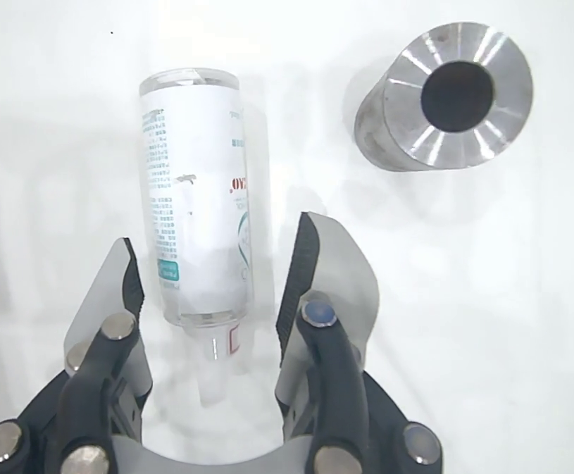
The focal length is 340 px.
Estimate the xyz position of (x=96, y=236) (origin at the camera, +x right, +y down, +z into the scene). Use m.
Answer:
(-0.099, 0.001, 0.164)

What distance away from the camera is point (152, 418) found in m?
0.186

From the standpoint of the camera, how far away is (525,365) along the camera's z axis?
0.542 ft

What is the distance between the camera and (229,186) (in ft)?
0.409

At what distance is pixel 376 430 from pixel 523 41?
0.150 metres

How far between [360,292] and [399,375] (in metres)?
0.097

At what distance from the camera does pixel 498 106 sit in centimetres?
9.7

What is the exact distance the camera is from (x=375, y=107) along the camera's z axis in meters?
0.109

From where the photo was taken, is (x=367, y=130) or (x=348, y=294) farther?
(x=367, y=130)

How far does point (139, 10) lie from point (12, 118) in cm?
8.8

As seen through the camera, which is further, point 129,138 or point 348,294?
point 129,138

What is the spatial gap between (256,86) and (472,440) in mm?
192

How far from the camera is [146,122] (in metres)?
0.118

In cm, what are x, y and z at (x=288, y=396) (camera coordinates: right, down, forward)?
(0.0, 4.0, 8.7)

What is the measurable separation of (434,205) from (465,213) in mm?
12

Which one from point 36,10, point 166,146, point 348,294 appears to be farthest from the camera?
point 36,10

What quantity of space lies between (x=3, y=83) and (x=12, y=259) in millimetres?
96

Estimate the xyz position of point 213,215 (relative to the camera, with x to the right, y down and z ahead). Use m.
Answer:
(-0.027, -0.007, 0.122)

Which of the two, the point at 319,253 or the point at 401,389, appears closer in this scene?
the point at 319,253

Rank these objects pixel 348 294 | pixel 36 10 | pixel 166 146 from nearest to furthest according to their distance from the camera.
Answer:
1. pixel 348 294
2. pixel 166 146
3. pixel 36 10

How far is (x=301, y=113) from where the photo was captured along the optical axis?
0.146 meters

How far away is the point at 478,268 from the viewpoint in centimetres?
15.7

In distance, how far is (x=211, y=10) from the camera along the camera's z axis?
0.137 m
